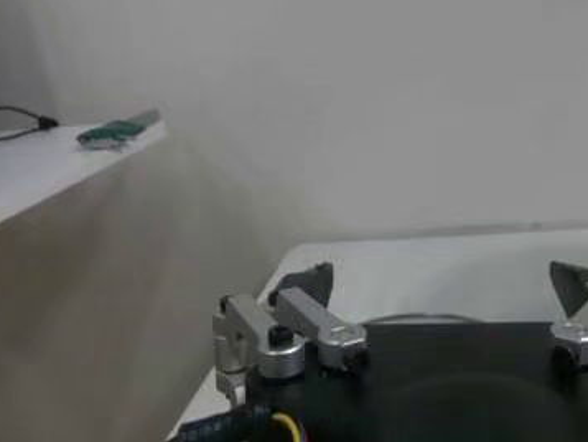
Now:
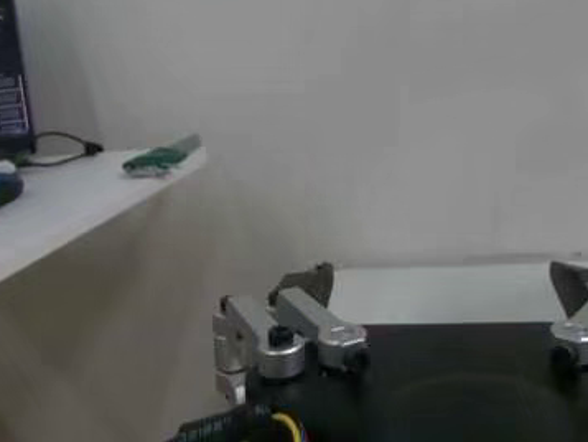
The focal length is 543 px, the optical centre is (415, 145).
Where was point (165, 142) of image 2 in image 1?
[122, 116]
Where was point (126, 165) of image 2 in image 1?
[80, 137]
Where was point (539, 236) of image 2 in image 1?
[499, 211]
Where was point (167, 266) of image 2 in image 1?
[127, 243]
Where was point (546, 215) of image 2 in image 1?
[505, 187]
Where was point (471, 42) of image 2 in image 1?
[432, 16]
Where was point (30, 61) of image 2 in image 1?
out of view
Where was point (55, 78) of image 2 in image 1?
[5, 51]
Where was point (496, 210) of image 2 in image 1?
[457, 183]
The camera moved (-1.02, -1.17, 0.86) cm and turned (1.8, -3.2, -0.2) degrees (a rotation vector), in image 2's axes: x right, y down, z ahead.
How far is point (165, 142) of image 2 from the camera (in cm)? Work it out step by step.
Match in image 1: (122, 116)
Lens distortion: small
Without the rotation = (122, 116) rotated by (-1.8, 3.2, 0.2) degrees = (160, 133)
Parallax in y = 133 − 142 = -9 px, too small to triangulate
Depth ≈ 77.5 cm
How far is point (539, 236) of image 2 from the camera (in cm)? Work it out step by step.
Match in image 1: (499, 211)
Lens distortion: small
Without the rotation = (499, 211) rotated by (-1.8, 3.2, 0.2) degrees = (531, 230)
Parallax in x = 531 − 539 = -8 px, too small to triangulate
Depth ≈ 71.5 cm
